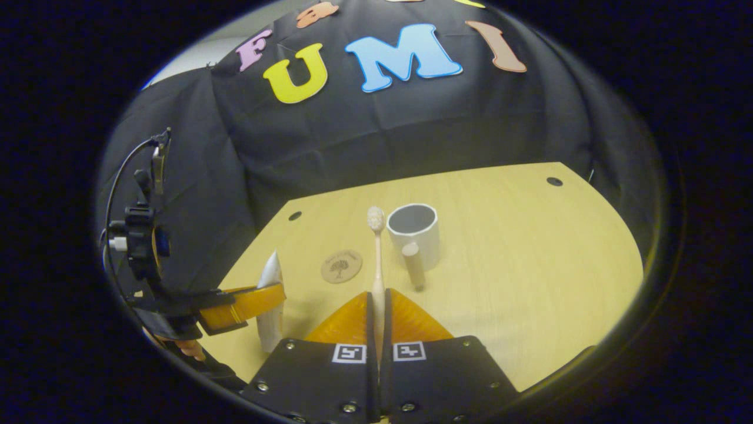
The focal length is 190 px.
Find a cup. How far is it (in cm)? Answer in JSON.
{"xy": [412, 219], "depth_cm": 31.5}
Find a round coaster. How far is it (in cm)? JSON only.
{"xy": [341, 267], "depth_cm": 35.2}
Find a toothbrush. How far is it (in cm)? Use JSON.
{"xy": [375, 215], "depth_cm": 17.0}
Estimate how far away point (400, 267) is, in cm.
31.9
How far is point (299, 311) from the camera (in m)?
0.283
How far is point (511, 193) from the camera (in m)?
0.389
